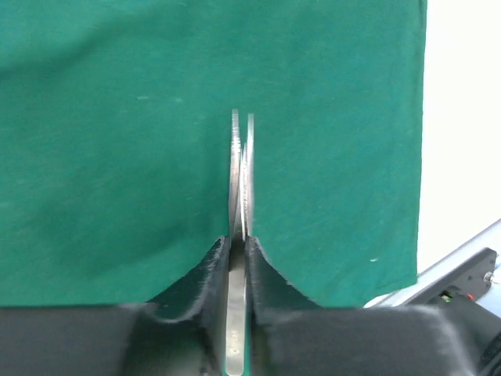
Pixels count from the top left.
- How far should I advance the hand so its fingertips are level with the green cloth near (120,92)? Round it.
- about 0.04 m
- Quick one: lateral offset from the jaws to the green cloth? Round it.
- 0.05 m to the left
